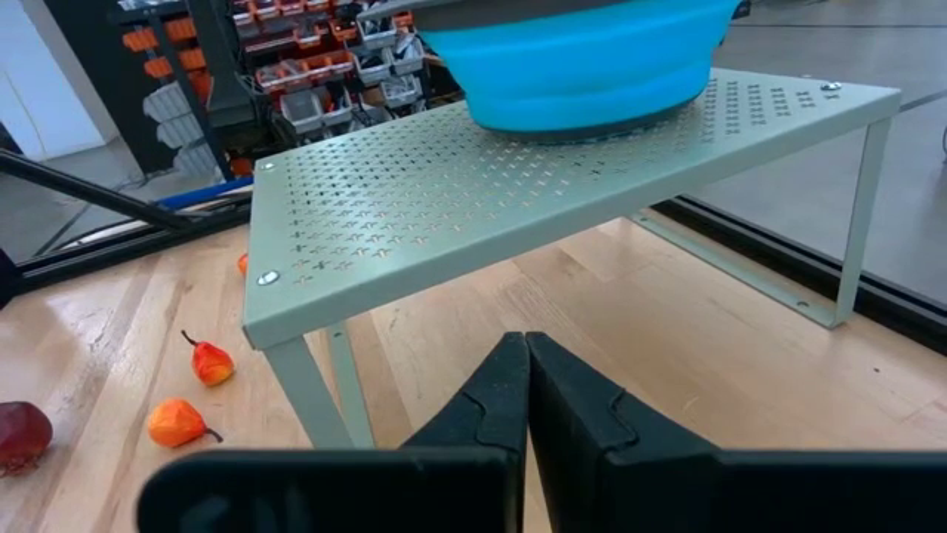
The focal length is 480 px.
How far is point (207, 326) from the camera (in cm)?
46.6
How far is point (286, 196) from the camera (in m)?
0.27
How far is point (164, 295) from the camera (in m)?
0.54
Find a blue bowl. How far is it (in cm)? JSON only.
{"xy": [580, 71], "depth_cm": 22.1}
